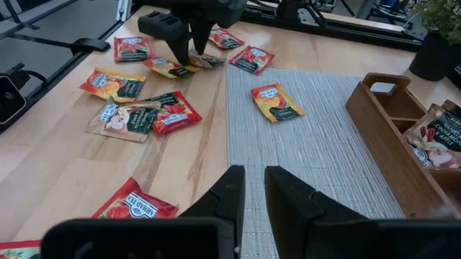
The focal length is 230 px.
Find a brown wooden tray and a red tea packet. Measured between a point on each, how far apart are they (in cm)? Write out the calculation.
Brown wooden tray: pixel (415, 190), depth ≈ 24.7 cm
Red tea packet: pixel (253, 60), depth ≈ 43.9 cm
Gap in the image plane ≈ 25.1 cm
Depth gap = 43.9 - 24.7 = 19.2 cm
Total distance = √(gap in the image plane² + depth gap²) = √(25.1² + 19.2²) = 31.6 cm
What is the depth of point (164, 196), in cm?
23.9
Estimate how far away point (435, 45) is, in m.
0.447
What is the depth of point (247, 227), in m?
0.226
